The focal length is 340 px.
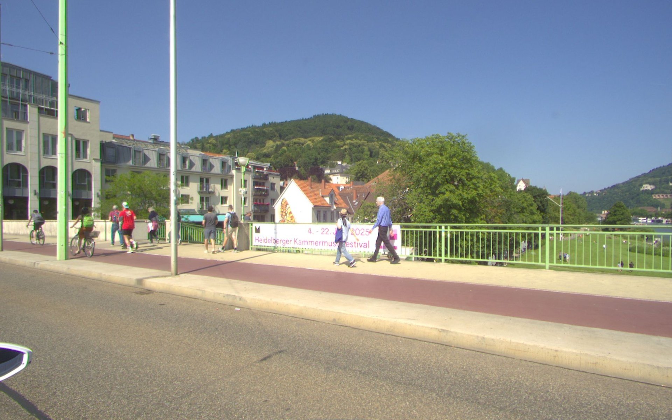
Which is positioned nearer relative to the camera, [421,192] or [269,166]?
[421,192]

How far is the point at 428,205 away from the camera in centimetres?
2975

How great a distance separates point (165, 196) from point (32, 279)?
119 ft

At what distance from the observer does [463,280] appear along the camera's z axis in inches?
281

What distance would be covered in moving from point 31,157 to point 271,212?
3356 cm

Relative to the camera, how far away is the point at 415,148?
109ft

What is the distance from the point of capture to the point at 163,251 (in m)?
13.0

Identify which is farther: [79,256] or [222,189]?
[222,189]

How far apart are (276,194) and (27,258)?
51894 mm

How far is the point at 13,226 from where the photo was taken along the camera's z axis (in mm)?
26424

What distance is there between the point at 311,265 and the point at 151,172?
37.6 metres

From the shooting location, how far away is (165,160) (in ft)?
157

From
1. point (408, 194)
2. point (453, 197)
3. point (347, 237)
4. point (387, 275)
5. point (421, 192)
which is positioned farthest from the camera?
point (408, 194)

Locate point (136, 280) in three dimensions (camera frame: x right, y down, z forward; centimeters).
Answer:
(-456, 140, 782)

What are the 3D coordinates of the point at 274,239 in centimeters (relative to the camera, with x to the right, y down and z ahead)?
(-227, 81, 1267)

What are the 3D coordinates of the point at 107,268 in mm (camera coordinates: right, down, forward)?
(-6106, 1336, 9158)

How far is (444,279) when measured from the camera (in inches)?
285

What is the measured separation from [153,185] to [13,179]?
13867 millimetres

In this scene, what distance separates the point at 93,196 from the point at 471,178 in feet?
138

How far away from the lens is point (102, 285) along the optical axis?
7.97 meters

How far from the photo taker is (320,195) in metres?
55.2

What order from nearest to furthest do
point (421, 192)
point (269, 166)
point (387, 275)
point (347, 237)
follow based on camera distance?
point (387, 275) < point (347, 237) < point (421, 192) < point (269, 166)

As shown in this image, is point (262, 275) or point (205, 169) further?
point (205, 169)
